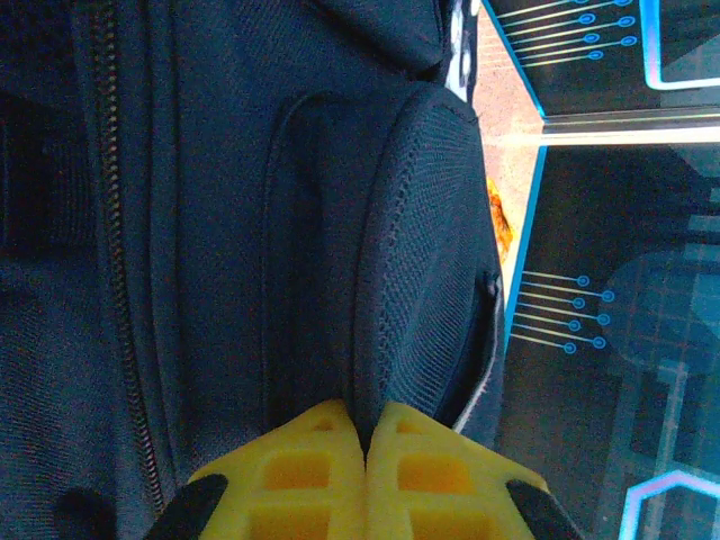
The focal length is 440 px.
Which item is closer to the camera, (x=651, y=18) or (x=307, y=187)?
(x=307, y=187)

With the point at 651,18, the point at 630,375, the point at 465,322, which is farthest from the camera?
the point at 630,375

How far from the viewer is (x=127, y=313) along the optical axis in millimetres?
85

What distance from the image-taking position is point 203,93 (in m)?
0.085

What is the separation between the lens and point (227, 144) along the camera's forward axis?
9.1 cm

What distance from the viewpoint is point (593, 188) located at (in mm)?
714

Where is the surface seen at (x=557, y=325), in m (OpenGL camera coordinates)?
(0.323, -0.092, -0.714)

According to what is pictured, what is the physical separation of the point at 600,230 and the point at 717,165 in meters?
0.172

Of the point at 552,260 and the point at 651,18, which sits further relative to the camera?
the point at 552,260

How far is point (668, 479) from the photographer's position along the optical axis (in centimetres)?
59.8

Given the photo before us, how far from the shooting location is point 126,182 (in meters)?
0.079

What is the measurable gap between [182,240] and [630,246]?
73.9 cm

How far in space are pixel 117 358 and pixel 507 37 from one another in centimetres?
62.9

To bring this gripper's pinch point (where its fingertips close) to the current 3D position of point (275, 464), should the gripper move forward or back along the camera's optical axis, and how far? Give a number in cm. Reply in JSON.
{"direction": "back", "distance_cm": 2.4}

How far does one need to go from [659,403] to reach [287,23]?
72.5 cm

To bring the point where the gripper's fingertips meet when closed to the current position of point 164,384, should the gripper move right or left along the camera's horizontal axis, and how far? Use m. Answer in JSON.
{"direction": "left", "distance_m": 0.041}

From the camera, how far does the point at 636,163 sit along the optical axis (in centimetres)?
68.4

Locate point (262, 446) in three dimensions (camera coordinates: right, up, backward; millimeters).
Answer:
(-16, -29, -72)

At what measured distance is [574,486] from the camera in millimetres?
662

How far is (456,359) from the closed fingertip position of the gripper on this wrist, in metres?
0.039

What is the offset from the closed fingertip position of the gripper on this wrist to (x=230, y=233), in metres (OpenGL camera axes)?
(-0.029, 0.042, -0.001)

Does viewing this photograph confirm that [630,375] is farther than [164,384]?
Yes

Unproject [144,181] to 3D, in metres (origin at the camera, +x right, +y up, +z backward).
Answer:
(-0.040, 0.016, -0.081)

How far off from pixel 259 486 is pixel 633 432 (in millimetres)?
731

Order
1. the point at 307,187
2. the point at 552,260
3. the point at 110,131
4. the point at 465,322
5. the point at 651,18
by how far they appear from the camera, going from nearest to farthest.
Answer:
the point at 110,131
the point at 307,187
the point at 465,322
the point at 651,18
the point at 552,260

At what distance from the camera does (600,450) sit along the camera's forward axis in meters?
0.651

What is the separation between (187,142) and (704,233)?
753 mm
